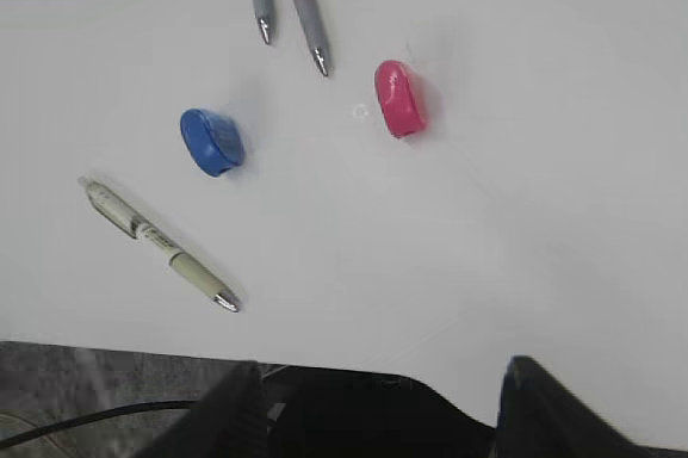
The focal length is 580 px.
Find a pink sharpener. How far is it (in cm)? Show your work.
Pixel: (400, 98)
Opposite edges: (388, 60), (411, 135)
Span in the image = √((411 - 388)² + (135 - 60)²) = 78 px
Physical span ≈ 4.1 cm
Distance from the camera = focal length × physical span / span in the image = 580 × 4.1 / 78 = 30.5 cm
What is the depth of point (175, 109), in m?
0.389
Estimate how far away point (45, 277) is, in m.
0.420
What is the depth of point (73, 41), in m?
0.414
